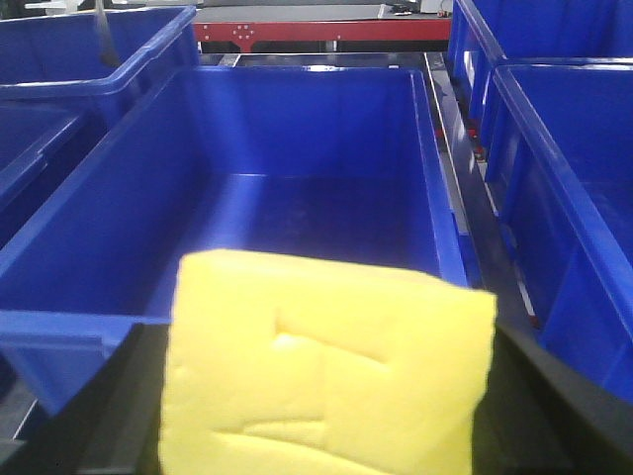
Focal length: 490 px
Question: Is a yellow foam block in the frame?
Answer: Yep.

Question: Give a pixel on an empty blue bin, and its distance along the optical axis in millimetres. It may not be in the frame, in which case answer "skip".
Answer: (308,209), 686 millimetres

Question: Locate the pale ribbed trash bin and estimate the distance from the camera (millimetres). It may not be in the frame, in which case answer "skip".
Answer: skip

